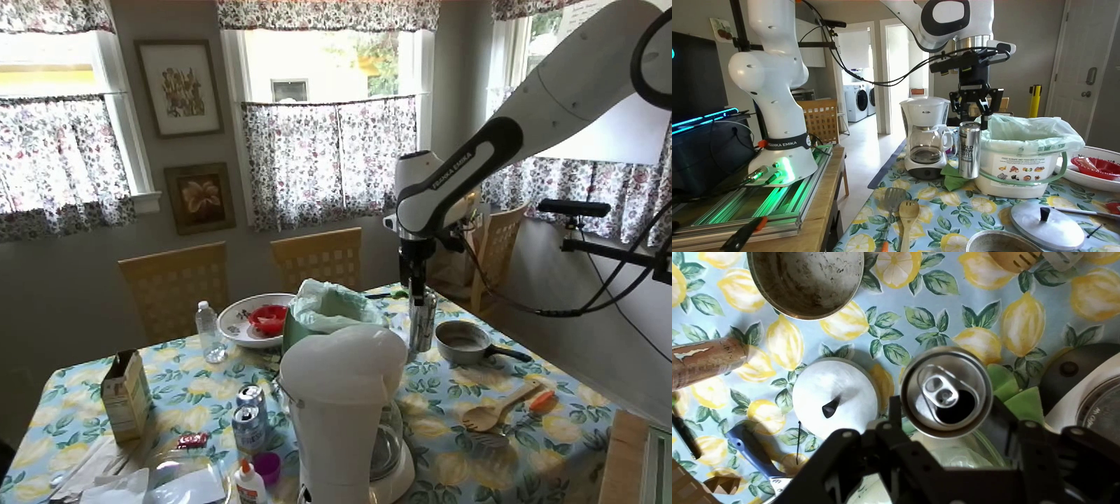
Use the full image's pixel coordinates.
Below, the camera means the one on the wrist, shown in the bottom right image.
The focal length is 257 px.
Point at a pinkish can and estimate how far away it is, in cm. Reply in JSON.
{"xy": [707, 362], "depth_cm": 37.2}
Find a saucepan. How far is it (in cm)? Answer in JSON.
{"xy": [808, 279], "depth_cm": 40.6}
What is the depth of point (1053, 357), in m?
0.401
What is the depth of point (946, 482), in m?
0.078
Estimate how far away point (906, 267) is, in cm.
38.7
